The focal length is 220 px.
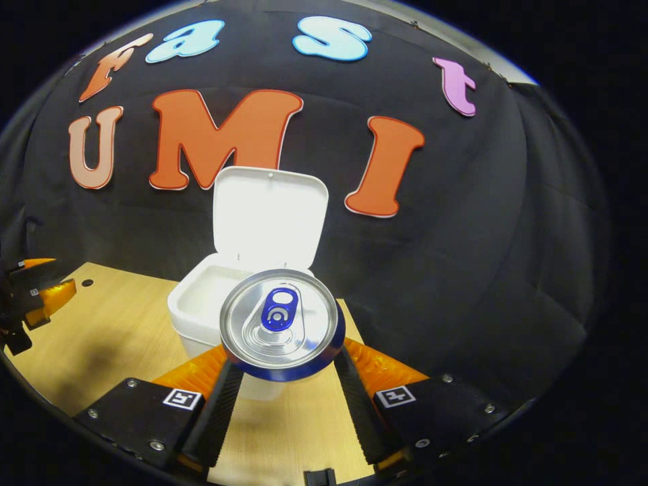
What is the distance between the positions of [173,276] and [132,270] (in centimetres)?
18.5

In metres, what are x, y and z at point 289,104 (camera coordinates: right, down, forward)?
(-0.054, -0.326, 0.359)

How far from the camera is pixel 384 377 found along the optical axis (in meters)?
0.088

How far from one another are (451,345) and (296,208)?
0.735 meters

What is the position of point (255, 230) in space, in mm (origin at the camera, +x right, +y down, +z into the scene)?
(-114, -24, 349)

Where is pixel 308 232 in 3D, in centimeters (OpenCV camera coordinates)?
(-2.4, -1.9, 35.3)

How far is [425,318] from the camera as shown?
653 millimetres

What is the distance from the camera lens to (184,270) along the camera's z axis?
579 mm

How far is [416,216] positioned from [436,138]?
259 millimetres

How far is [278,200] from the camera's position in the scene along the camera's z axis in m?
0.329

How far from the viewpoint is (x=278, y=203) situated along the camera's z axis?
33.1 cm

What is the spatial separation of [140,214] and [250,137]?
15.41 inches

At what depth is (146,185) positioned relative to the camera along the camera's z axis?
0.391m

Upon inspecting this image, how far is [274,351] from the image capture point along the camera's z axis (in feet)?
0.291

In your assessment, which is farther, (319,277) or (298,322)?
(319,277)

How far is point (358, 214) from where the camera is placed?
552 mm

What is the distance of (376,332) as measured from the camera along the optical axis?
0.750 meters

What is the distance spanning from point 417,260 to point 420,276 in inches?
2.34

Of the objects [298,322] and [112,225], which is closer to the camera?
[298,322]

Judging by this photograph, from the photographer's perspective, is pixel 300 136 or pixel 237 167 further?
pixel 300 136

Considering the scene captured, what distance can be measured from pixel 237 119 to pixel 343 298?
0.690m

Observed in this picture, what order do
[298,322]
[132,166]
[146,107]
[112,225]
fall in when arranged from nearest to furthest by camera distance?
[298,322]
[146,107]
[132,166]
[112,225]

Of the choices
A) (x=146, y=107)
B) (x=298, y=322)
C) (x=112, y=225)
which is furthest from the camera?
(x=112, y=225)
